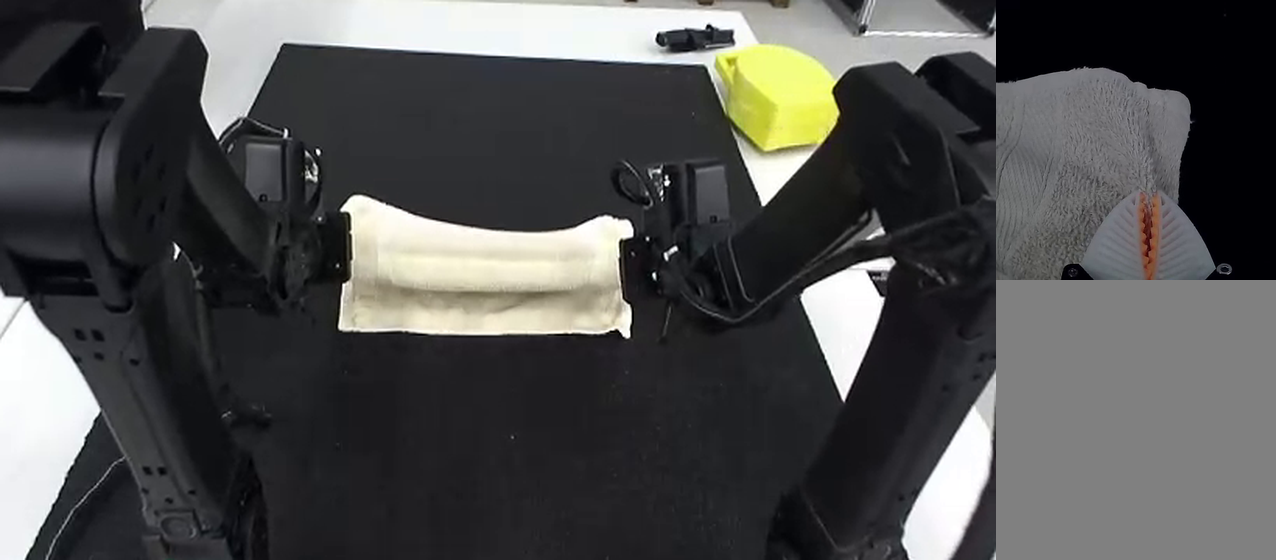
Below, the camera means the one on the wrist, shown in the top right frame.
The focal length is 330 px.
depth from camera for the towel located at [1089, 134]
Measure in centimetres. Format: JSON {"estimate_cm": 16.2}
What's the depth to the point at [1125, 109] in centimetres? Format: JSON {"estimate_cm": 16.6}
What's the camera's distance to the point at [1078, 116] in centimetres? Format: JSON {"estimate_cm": 16.8}
